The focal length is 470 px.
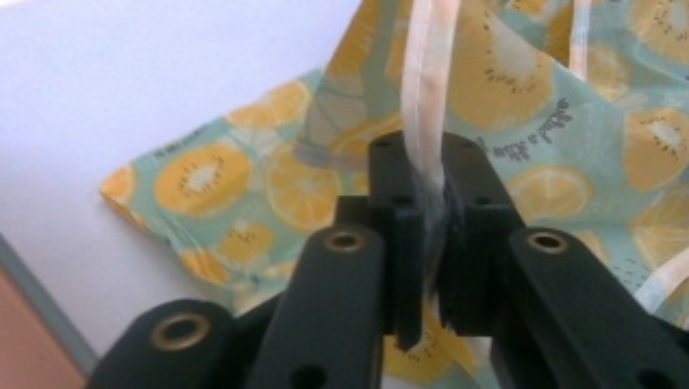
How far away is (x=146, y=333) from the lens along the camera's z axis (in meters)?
0.063

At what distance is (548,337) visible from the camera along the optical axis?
0.060m

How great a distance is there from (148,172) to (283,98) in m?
0.095

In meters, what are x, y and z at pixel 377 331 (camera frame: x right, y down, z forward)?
(0.004, 0.018, 0.061)

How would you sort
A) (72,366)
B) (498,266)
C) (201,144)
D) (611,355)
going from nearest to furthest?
(611,355) → (498,266) → (72,366) → (201,144)

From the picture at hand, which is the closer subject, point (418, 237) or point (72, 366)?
point (418, 237)

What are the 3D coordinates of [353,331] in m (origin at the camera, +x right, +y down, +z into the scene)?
(0.001, 0.018, 0.060)

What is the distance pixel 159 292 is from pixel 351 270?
186mm

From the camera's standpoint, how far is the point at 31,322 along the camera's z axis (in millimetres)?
216

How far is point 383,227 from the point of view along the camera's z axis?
8.9 cm

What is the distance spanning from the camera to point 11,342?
0.688 feet

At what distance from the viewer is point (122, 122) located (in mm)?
289

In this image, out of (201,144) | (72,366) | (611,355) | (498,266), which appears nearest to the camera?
(611,355)

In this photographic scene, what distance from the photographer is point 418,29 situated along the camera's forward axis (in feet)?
0.312

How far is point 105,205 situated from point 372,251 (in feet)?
0.718

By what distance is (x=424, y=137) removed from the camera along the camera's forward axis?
98 millimetres

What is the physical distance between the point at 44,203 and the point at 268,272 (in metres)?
0.118

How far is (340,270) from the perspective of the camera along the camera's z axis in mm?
73

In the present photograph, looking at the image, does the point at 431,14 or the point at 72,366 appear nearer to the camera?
the point at 431,14

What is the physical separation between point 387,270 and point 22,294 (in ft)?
0.676

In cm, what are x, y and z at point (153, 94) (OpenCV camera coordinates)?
(-11.7, -6.1, 30.5)

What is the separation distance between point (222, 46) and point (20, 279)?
19.3cm

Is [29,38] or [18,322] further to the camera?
[29,38]
